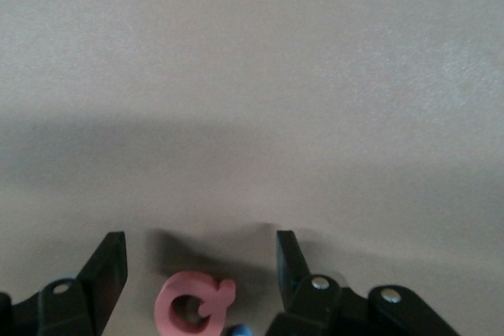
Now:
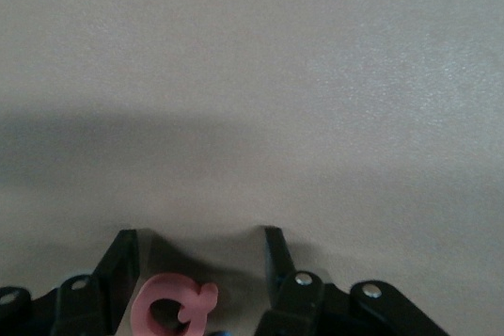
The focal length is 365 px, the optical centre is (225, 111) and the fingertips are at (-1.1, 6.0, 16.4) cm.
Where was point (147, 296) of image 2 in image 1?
[169, 292]
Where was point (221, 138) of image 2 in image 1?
[233, 143]
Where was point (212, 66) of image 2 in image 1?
[222, 75]
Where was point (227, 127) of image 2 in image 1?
[238, 132]
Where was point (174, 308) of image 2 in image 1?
[195, 303]
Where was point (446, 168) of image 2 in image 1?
[449, 164]
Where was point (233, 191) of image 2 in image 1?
[246, 192]
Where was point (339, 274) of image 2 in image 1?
[351, 268]
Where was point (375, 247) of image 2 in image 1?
[384, 241]
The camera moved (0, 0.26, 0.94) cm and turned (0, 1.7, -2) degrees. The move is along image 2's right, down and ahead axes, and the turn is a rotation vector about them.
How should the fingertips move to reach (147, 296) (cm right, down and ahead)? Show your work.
Match in image 1: (169, 292)
Lens distortion: small
Without the rotation = (169, 292) rotated by (0, -1.7, 2) degrees = (152, 291)
Parallax in x = 152 - 147 = 5 px, too small to triangulate
Depth: about 15.3 cm
Right of the camera = (x - centre x) * depth / focal length = (147 - 225) * 15.3 / 365 = -3.3 cm
Down from the camera = (y - centre y) * depth / focal length = (296 - 111) * 15.3 / 365 = 7.8 cm
Offset = (right, down, depth) - fingertips = (-3.3, 7.8, 15.3) - (-1.1, 6.0, 16.4) = (-2.2, 1.8, -1.1) cm
If I closed now, would that point be between the fingertips? maybe
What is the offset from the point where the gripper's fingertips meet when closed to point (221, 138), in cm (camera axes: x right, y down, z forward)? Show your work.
Match in image 1: (233, 143)
Lens distortion: small
Without the rotation = (233, 143) rotated by (0, -1.7, 2) degrees = (221, 143)
Parallax in y = 143 - 138 = 5 px, too small to triangulate
Depth: about 15.7 cm
Right of the camera = (x - centre x) * depth / focal length = (221 - 225) * 15.7 / 365 = -0.2 cm
Down from the camera = (y - centre y) * depth / focal length = (138 - 111) * 15.7 / 365 = 1.2 cm
Offset = (right, down, depth) - fingertips = (-0.2, 1.2, 15.7) - (-1.1, 6.0, 16.4) = (0.9, -4.8, -0.7) cm
If I closed now, would that point be between the fingertips? no
